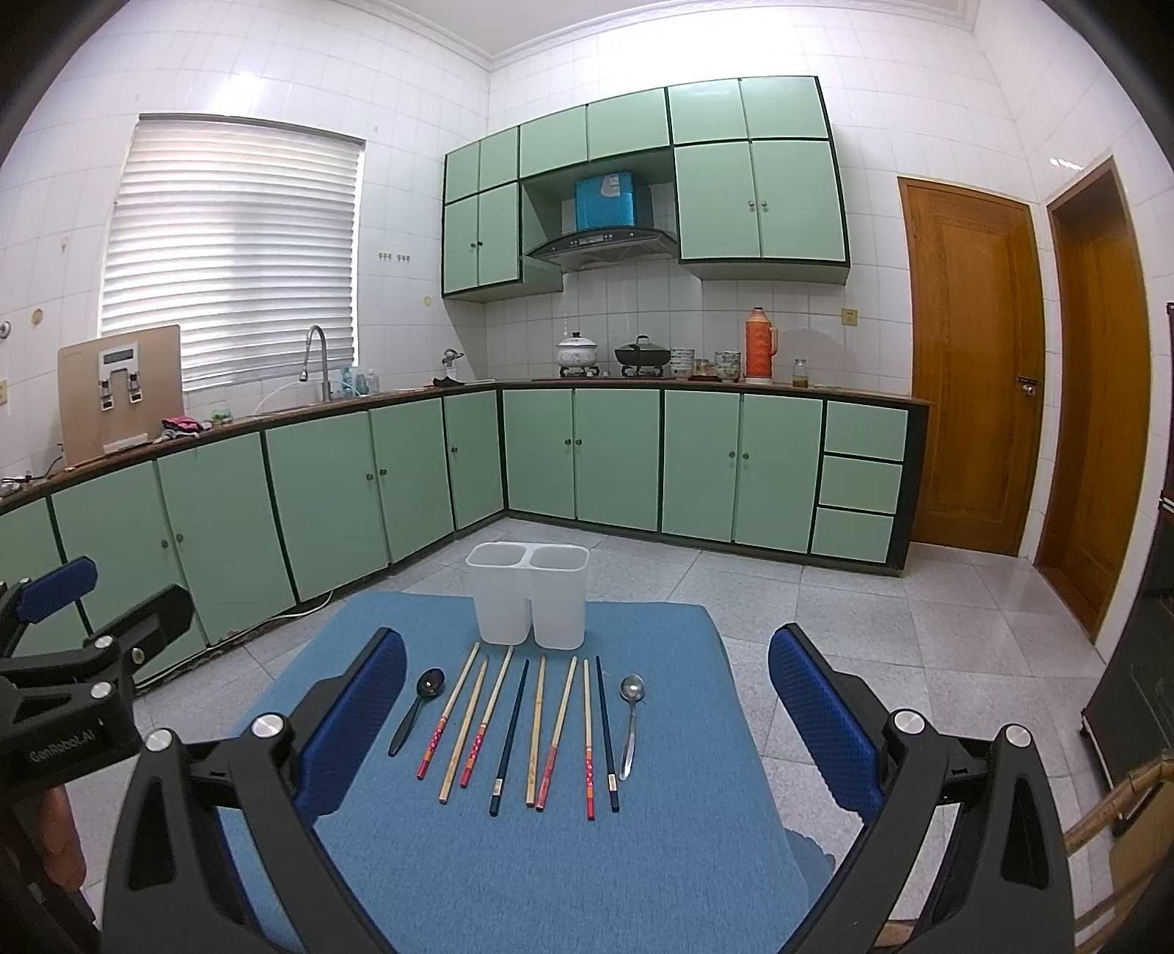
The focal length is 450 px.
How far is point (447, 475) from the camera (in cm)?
214.6
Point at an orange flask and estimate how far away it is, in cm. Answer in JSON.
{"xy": [760, 332], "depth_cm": 175.6}
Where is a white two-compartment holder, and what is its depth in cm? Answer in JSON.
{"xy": [523, 584], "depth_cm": 54.0}
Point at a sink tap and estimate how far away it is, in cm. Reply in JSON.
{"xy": [303, 376], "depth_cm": 158.4}
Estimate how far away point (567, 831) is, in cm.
30.1
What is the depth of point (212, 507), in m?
1.114
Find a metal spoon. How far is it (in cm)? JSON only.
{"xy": [629, 687], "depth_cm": 47.6}
